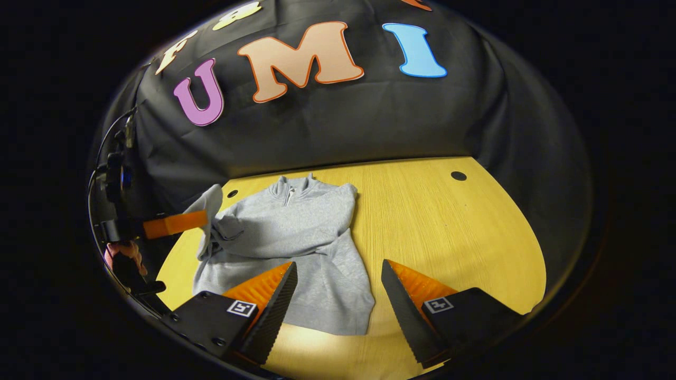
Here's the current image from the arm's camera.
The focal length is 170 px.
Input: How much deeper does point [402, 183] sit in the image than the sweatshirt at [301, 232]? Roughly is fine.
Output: Around 13 centimetres
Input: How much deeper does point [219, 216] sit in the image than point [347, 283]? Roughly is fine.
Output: Around 21 centimetres
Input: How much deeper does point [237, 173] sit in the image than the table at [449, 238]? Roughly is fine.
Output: Around 36 centimetres
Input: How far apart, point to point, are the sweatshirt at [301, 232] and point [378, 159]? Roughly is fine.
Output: Around 40 centimetres
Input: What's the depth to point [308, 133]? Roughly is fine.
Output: Around 53 centimetres
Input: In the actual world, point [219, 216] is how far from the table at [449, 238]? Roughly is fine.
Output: Around 65 centimetres
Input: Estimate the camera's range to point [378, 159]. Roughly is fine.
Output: Around 57 centimetres
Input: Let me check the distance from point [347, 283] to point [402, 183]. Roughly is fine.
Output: Around 34 centimetres
